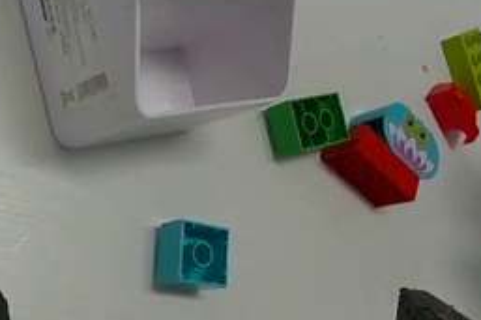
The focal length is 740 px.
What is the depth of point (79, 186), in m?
0.360
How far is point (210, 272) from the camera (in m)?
0.387
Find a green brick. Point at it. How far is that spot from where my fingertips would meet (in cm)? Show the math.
Where the fingertips would meet: pixel (199, 305), depth ~ 14.9 cm
Green brick: pixel (311, 122), depth ~ 44.9 cm
Ahead = object depth - fingertip depth = 44.9 - 14.9 = 30.0 cm
Right of the fingertips ~ 5.8 cm
Down from the fingertips ~ -7.7 cm
Total distance = sqrt(ahead**2 + right**2 + down**2) = sqrt(30.0**2 + 5.8**2 + (-7.7)**2) = 31.5 cm
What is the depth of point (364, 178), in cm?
48.3
